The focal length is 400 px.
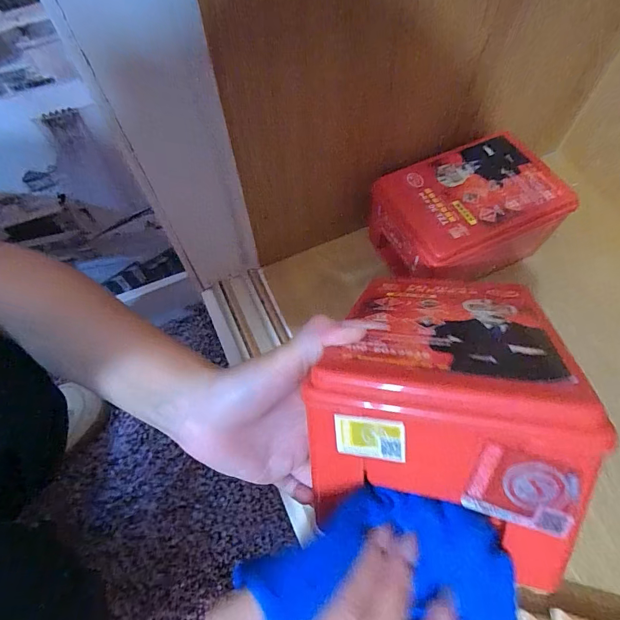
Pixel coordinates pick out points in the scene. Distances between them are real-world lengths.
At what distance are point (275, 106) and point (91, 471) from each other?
0.54 metres

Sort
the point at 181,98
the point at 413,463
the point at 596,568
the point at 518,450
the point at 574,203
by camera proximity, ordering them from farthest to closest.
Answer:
the point at 574,203, the point at 596,568, the point at 181,98, the point at 413,463, the point at 518,450

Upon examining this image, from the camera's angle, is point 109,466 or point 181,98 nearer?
point 181,98

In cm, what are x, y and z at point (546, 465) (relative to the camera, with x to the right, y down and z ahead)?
(10.1, 6.7, 17.1)

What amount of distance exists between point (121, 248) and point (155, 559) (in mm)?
368

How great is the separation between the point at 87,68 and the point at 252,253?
251 mm

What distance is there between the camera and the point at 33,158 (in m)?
0.35

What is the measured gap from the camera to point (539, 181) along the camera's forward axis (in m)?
0.45

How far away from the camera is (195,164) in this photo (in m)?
0.39

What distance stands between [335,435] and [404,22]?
409 millimetres

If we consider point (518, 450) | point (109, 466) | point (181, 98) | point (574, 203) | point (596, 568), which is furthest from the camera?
point (109, 466)

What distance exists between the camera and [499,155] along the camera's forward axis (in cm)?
46.5

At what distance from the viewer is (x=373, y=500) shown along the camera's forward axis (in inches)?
7.81

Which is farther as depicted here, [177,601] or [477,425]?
[177,601]

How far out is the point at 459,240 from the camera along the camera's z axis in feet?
1.37

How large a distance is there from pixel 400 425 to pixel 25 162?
379 mm

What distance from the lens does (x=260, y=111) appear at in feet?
1.81

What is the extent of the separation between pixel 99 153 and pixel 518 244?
0.45 m

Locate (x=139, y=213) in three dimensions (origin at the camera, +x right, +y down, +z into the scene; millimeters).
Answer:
(-188, -106, 435)

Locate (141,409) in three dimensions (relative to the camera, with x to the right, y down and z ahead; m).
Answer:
(-0.102, 0.060, 0.240)

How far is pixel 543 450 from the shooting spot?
168 mm

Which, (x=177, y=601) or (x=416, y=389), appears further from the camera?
(x=177, y=601)

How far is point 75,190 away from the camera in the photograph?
38.5 centimetres
